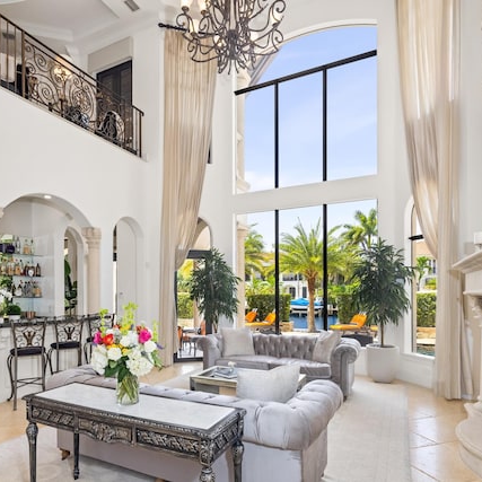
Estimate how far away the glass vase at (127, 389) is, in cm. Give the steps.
Edges: (127, 374), (127, 405)
Actual size ≈ 21.3 cm
Size in pixels = 405 - 374 = 31 px
Focal length ≈ 450 px
Distance = focal length · actual size / size in pixels = 450 · 21.3 / 31 = 309.2 cm
